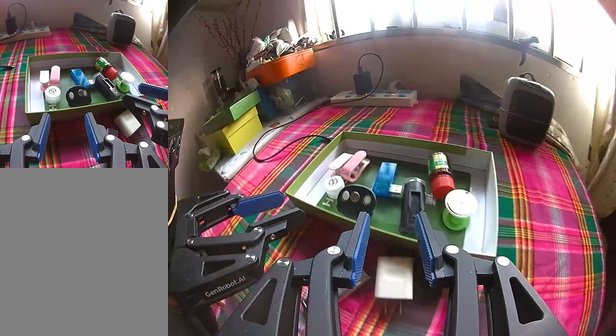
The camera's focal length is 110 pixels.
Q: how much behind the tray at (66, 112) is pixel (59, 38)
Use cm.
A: 24.6 cm
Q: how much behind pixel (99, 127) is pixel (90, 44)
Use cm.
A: 30.9 cm
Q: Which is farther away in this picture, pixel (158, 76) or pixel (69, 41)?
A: pixel (69, 41)
